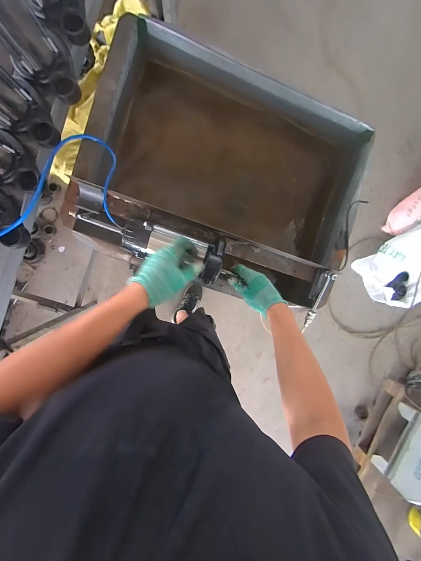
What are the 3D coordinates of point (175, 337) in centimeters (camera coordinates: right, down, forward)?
(-7.0, 11.4, 44.2)

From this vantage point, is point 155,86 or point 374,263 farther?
point 374,263

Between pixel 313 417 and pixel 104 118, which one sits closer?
pixel 313 417

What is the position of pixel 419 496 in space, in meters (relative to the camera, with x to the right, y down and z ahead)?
(1.108, 1.149, 1.171)

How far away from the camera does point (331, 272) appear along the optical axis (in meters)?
0.611

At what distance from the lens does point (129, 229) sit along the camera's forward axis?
48.9 centimetres

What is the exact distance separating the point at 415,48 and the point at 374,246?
3.996 ft

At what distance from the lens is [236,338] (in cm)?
149.2

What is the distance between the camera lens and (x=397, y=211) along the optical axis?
141.2 cm

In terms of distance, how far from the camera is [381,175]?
4.667ft

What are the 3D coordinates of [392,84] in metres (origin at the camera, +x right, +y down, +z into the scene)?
(1.141, -1.234, 1.387)

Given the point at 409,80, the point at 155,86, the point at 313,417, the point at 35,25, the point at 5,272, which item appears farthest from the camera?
the point at 409,80

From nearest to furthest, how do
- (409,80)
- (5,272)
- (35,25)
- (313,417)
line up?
(313,417) < (35,25) < (5,272) < (409,80)

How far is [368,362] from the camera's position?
4.887ft

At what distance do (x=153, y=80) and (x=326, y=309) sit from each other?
1.472 meters

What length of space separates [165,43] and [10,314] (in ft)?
4.829

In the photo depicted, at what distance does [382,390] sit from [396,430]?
225 millimetres

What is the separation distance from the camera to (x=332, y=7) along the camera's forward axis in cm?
141.8

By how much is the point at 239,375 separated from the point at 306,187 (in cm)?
122.5

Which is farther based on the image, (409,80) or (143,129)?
(409,80)

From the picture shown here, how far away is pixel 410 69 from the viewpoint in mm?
1363

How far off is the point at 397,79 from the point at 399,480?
2.406m

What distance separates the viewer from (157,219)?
0.573 metres
